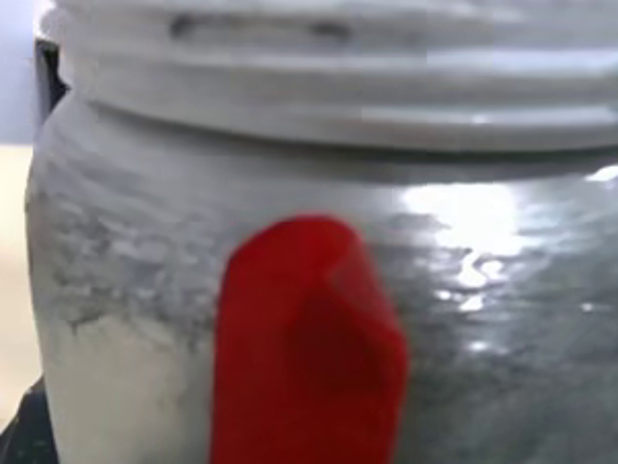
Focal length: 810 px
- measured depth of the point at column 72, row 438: 2.2 inches
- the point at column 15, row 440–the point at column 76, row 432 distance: 0.6 inches
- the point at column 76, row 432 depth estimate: 2.2 inches
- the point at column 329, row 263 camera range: 2.2 inches
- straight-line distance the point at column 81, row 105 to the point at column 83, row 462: 1.1 inches
